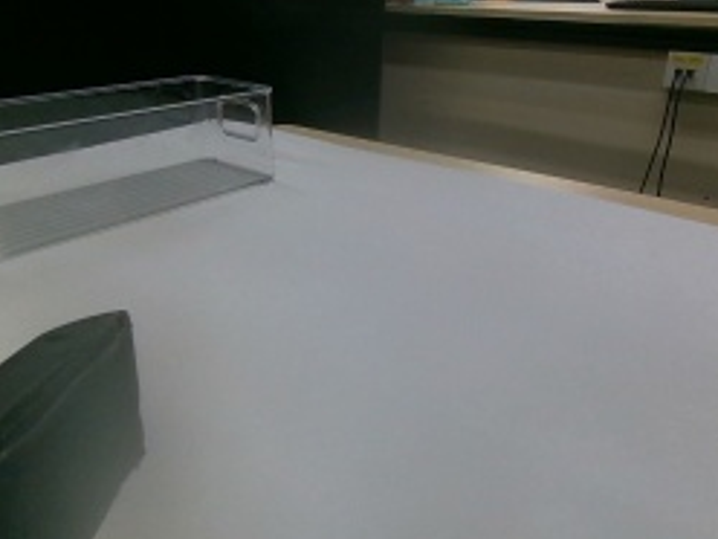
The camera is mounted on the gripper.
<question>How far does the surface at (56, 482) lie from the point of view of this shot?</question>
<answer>Looks like 6.4 centimeters.</answer>
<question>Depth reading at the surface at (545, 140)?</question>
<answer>160.4 centimeters, roughly.</answer>
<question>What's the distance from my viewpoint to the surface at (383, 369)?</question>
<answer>About 26.5 centimeters from the camera.</answer>
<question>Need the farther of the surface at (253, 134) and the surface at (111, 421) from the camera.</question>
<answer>The surface at (253, 134) sits farther back.</answer>
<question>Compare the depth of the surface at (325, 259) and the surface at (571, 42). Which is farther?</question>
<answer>The more distant is the surface at (571, 42).</answer>
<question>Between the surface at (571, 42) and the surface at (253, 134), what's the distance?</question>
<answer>Roughly 124.4 centimeters.</answer>
